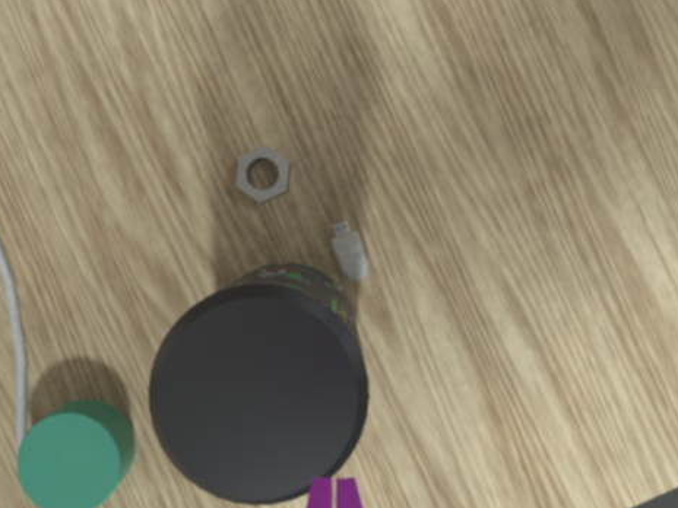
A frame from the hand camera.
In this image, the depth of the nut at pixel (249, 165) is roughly 27.3 centimeters.
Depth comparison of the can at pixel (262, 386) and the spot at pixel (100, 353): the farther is the spot at pixel (100, 353).
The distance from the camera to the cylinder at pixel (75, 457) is 27.1 centimeters.
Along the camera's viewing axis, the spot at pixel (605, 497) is 29.6 centimeters out.
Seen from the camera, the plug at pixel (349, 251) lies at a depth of 28.0 centimeters.
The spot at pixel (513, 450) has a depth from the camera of 29.4 centimeters.
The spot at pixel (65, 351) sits 28.9 centimeters from the camera.
